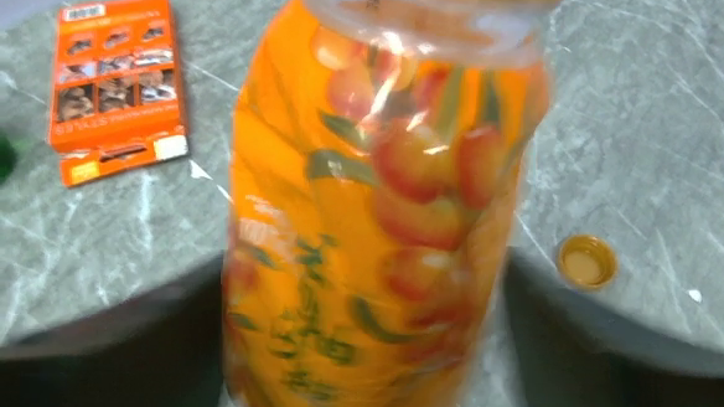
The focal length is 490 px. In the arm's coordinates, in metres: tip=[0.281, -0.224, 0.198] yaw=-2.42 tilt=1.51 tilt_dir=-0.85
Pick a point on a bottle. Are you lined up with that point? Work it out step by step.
Bottle: pixel (394, 94)
Spot straight below the gripper: (379, 401)
Offset right in the picture: about 0.005 m
Offset up in the picture: about -0.023 m, after correcting for the viewing angle (in raw pixels, the point is above the landing spot)
Picture right, in the arm's axes = (cos(yaw), sin(yaw)) = (cos(-2.42), sin(-2.42)) = (-0.751, -0.661)
Picture up, in the arm's axes = (-sin(yaw), cos(yaw)) = (0.661, -0.751)
Move = offset right * picture right + offset up * picture up = 0.005 * (-0.751, -0.661) + (-0.023) * (0.661, -0.751) = (-0.019, 0.014) m
Goal = tip + move = (0.281, -0.224) + (-0.019, 0.014) = (0.262, -0.210) m
Length of the move = sqrt((-0.019)^2 + 0.014^2) = 0.024 m
Lined up (within 0.02 m)? 0.024 >= 0.02, so no
